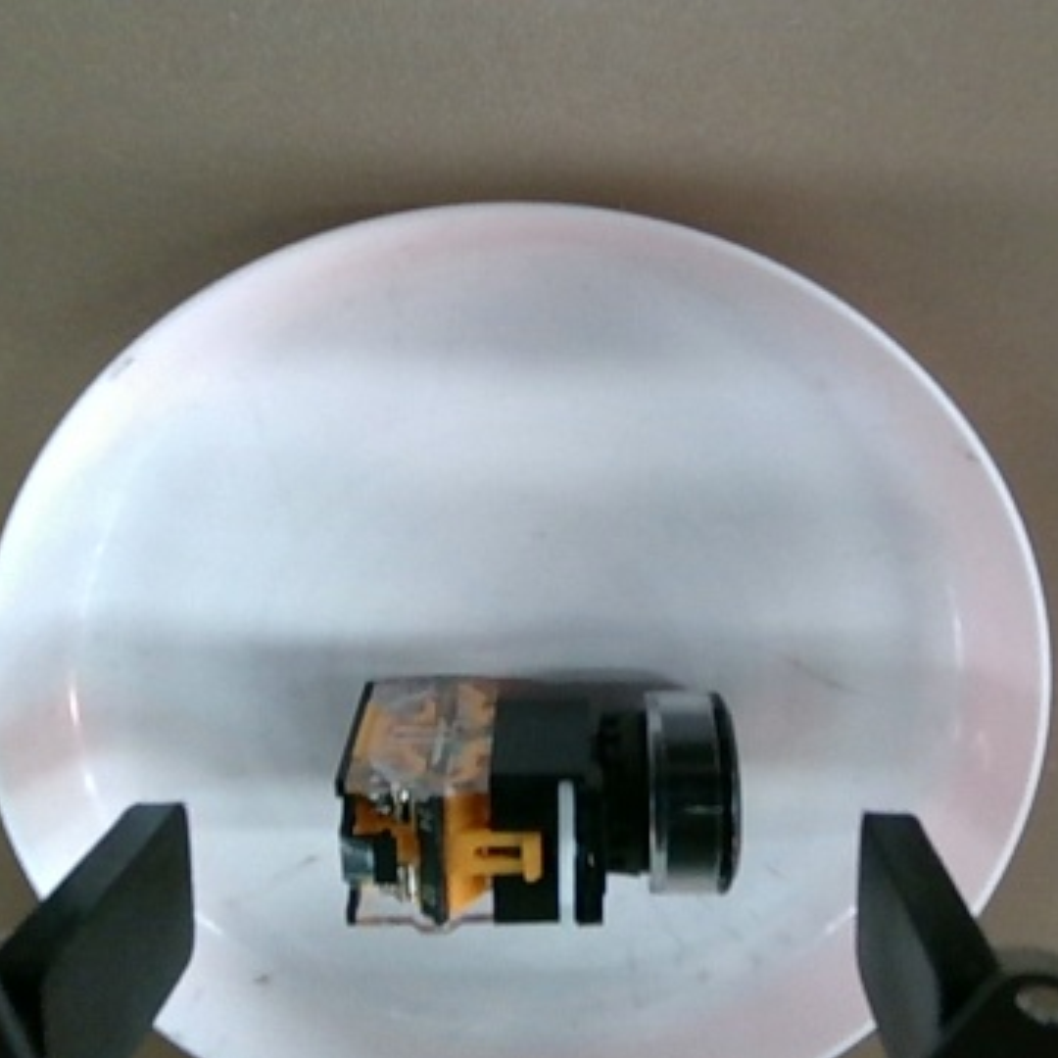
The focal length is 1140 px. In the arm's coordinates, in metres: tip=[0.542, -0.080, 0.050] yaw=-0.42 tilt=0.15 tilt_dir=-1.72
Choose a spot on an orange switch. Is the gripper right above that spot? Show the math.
Orange switch: pixel (533, 806)
Spot straight below the gripper: (536, 749)
Gap right in the picture ≈ -0.001 m
Gap up in the picture ≈ -0.007 m
Picture right, in the arm's axes = (cos(yaw), sin(yaw)) = (cos(-0.42), sin(-0.42)) = (0.913, -0.408)
Picture up, in the arm's axes = (-sin(yaw), cos(yaw)) = (0.408, 0.913)
Move = gap right * picture right + gap up * picture up = -0.001 * (0.913, -0.408) + (-0.007) * (0.408, 0.913) = (-0.004, -0.006) m
New position = tip + move = (0.542, -0.080) + (-0.004, -0.006) = (0.538, -0.086) m
Distance to move = sqrt((-0.004)^2 + (-0.006)^2) = 0.007 m
Lined up (within 0.02 m)? 0.007 < 0.02, so yes
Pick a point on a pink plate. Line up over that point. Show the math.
Pink plate: pixel (515, 421)
Spot straight below the gripper: (536, 749)
Gap right in the picture ≈ -0.002 m
Gap up in the picture ≈ 0.049 m
Picture right, in the arm's axes = (cos(yaw), sin(yaw)) = (cos(-0.42), sin(-0.42)) = (0.913, -0.408)
Picture up, in the arm's axes = (-sin(yaw), cos(yaw)) = (0.408, 0.913)
Move = gap right * picture right + gap up * picture up = -0.002 * (0.913, -0.408) + 0.049 * (0.408, 0.913) = (0.018, 0.046) m
New position = tip + move = (0.542, -0.080) + (0.018, 0.046) = (0.560, -0.034) m
Distance to move = sqrt(0.018^2 + 0.046^2) = 0.049 m
Lined up already (within 0.02 m)? 0.049 >= 0.02, so no
